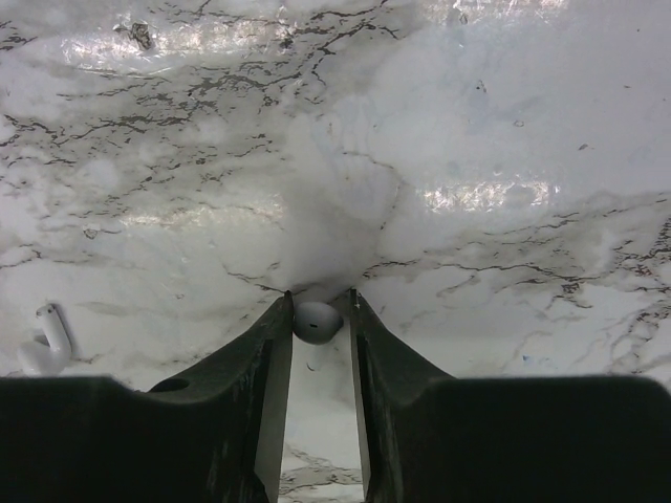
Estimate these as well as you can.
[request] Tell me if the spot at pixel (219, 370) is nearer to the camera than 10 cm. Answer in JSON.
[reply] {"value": true}
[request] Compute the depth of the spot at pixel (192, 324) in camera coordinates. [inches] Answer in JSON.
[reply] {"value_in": 6.3}
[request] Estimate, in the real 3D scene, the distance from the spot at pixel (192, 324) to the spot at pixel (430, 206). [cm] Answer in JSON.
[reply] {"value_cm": 10.0}
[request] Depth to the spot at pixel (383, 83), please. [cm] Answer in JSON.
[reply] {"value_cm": 11.9}
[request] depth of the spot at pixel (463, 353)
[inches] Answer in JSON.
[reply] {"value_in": 6.2}
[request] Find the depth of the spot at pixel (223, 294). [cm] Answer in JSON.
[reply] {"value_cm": 15.3}
